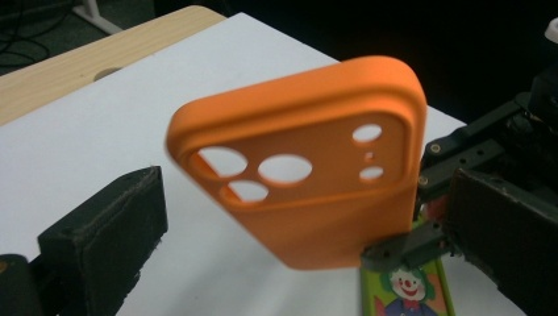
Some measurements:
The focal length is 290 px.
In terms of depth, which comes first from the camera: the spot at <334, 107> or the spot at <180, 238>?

The spot at <334, 107> is nearer the lens.

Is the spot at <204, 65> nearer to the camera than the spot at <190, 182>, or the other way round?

I'd say the spot at <190, 182>.

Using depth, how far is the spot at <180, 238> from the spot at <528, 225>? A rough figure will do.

Just about 226 mm.

